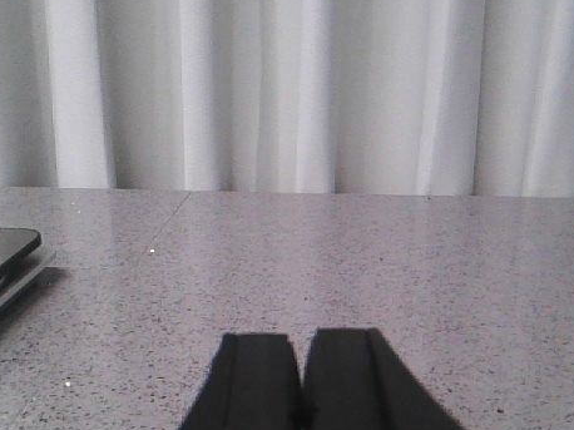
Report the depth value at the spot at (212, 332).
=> Roughly 0.394 meters
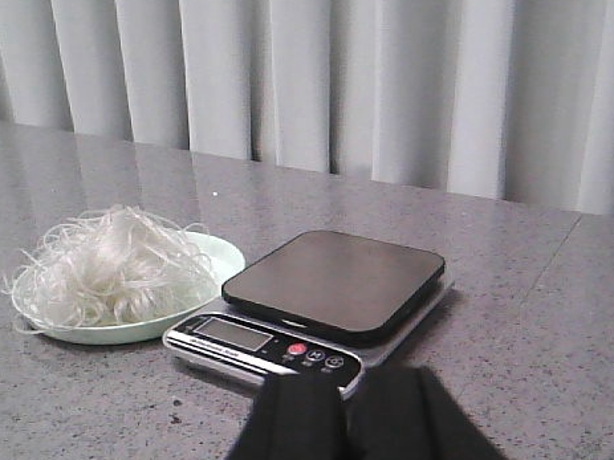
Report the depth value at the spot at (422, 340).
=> Roughly 0.482 meters
